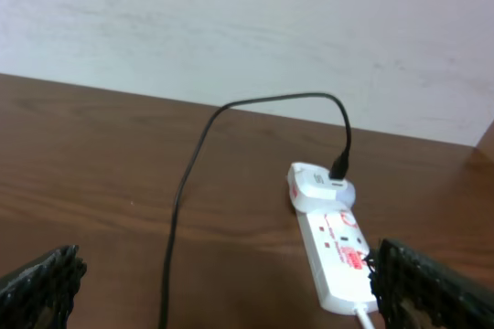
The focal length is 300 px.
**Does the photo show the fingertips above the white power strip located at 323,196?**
No.

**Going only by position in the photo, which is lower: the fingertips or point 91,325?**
Point 91,325.

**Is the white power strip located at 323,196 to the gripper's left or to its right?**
Right!

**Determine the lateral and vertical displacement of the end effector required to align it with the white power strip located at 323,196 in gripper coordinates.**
0.113 m to the right, 0.098 m down.

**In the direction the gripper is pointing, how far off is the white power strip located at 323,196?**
Approximately 0.212 m.

